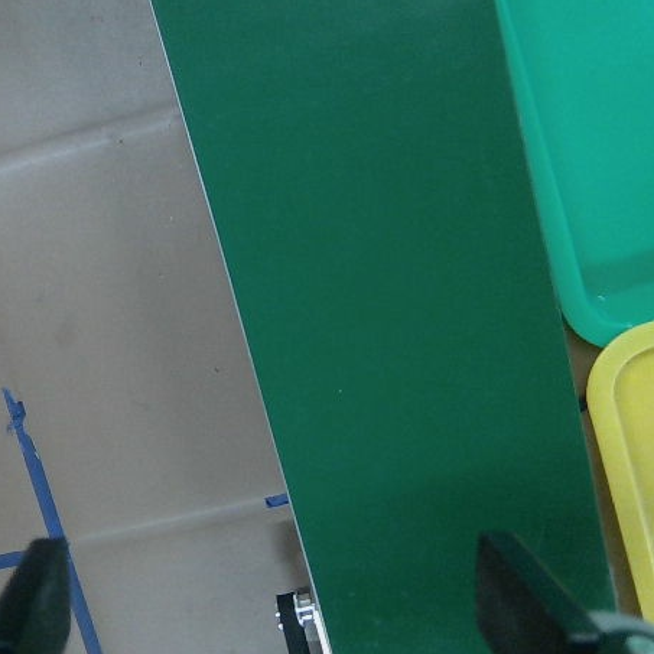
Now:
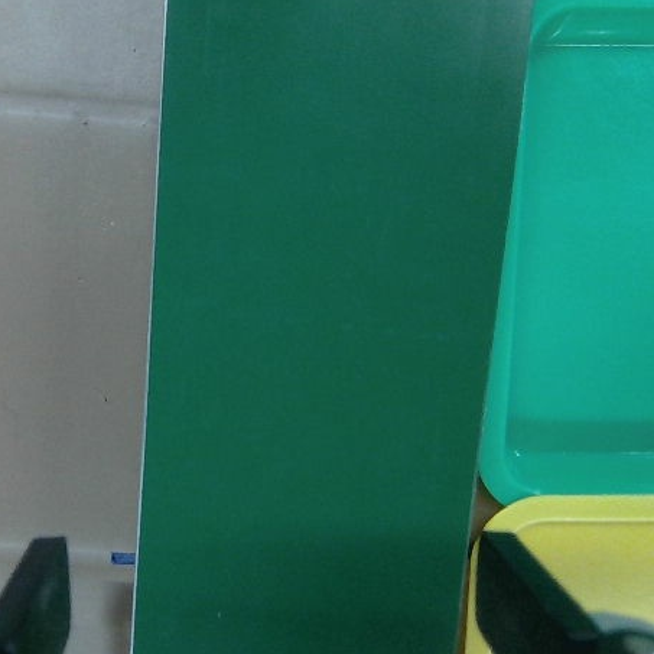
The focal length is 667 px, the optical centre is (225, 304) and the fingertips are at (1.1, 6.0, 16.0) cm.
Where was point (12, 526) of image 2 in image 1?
[173, 501]
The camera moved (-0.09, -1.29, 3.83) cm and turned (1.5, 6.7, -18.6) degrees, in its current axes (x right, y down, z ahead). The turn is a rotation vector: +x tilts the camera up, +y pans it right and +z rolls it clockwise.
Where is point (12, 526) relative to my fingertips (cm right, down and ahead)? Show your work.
Same point in image 1: (173, 501)
Lens distortion: small
Without the rotation = (173, 501) rotated by (-1.5, -6.7, 18.6) degrees = (29, 484)
Parallax in y = 484 - 526 = -42 px
Pixels from centre = 484 - 304 = 180 px
Depth = (focal length * move down - pixels from centre * move ahead) / parallax = (667 * (-1.29) - 180 * 3.83) / (-42) = (-860.43 - 689.4) / (-42) = -1549.83 / (-42) = 36.9 cm
Right of the camera = (x - centre x) * depth / focal length = (12 - 225) * 36.9 / 667 = -11.8 cm
Down from the camera = (y - centre y) * depth / focal length = (526 - 304) * 36.9 / 667 = 12.3 cm
Offset = (right, down, depth) - fingertips = (-11.8, 12.3, 36.9) - (1.1, 6.0, 16.0) = (-12.9, 6.3, 20.9) cm
Between the fingers? no
